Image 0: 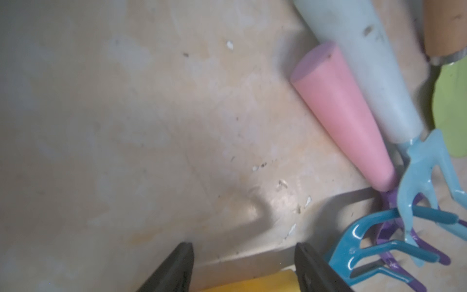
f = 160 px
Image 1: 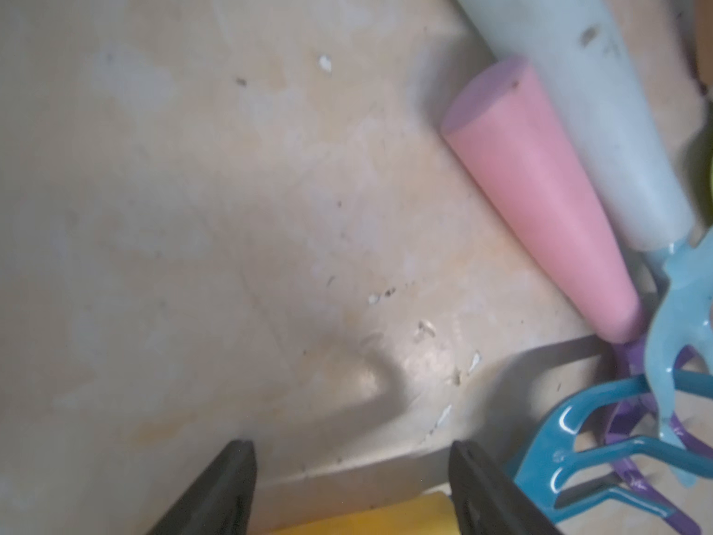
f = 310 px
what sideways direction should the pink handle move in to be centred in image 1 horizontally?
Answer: left
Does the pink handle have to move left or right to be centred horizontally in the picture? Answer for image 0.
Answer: left
